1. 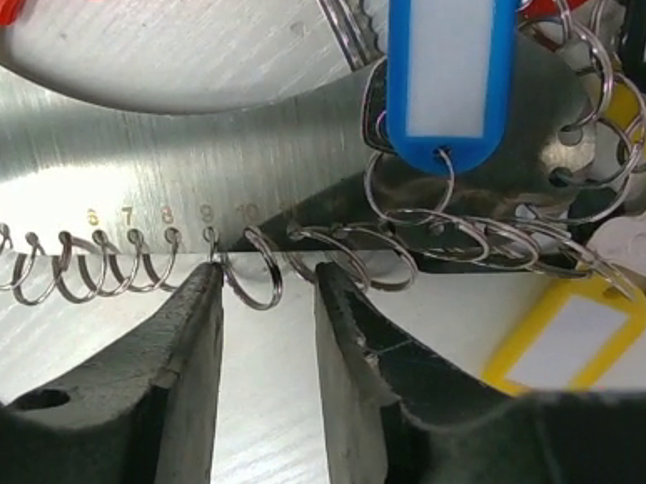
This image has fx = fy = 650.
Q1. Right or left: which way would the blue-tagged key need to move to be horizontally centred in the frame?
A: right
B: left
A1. B

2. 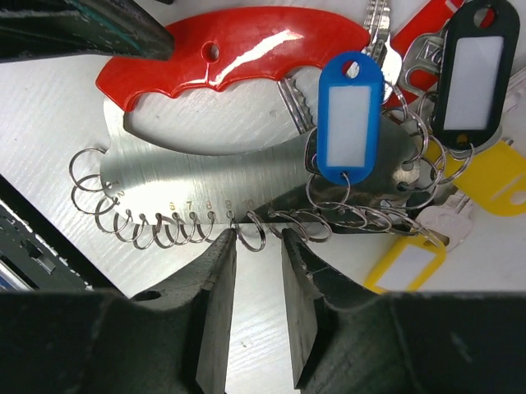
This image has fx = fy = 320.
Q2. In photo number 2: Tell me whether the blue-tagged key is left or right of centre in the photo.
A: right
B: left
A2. A

